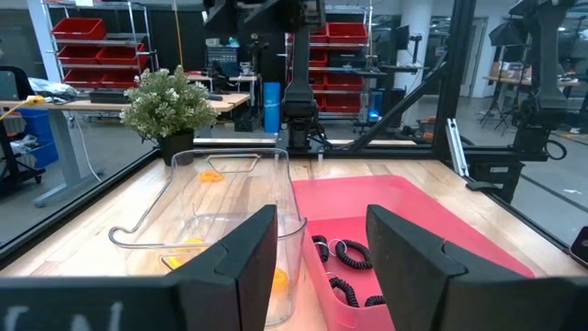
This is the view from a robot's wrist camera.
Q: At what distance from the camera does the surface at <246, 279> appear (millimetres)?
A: ~64 mm
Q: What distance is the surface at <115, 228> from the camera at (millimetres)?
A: ~425 mm
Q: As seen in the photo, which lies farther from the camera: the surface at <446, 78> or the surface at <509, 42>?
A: the surface at <509, 42>
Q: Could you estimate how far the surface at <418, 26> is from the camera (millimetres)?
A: ~3733 mm
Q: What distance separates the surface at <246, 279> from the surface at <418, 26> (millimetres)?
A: ~4380 mm
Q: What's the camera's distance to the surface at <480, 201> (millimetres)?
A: ~555 mm
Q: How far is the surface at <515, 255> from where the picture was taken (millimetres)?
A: ~406 mm
